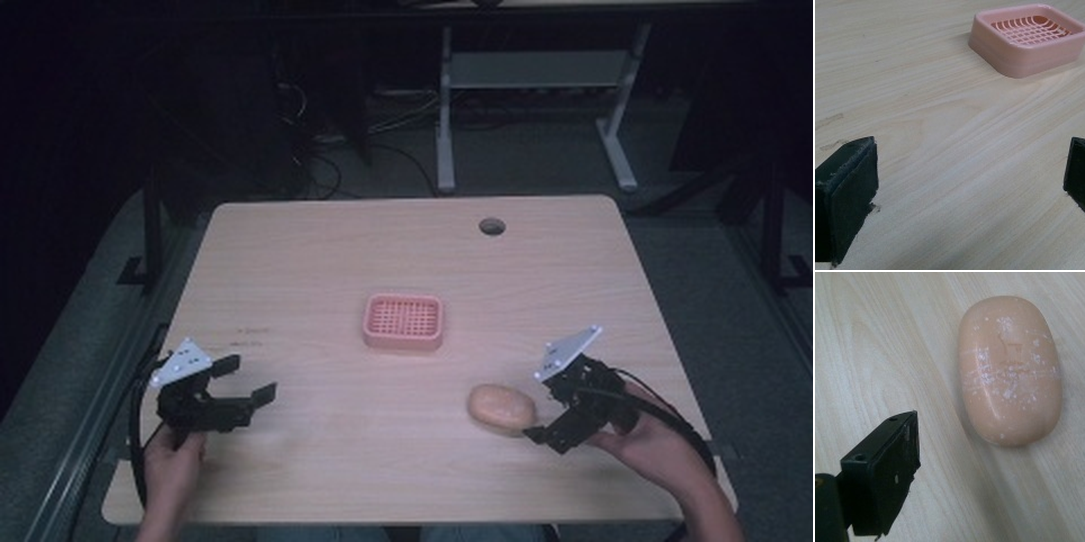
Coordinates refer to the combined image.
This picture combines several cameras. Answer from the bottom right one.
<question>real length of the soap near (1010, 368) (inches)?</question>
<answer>~3.6 inches</answer>
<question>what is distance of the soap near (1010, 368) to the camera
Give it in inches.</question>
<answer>~5.2 inches</answer>
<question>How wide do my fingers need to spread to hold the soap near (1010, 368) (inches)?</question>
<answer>~2.3 inches</answer>
